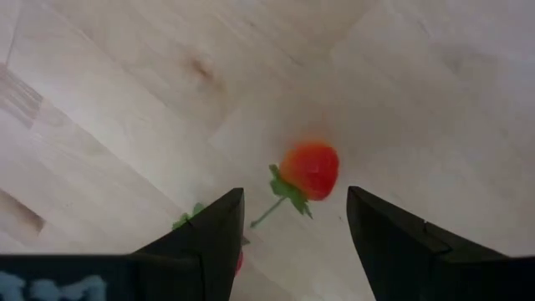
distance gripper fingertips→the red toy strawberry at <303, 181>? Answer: 1.5 cm
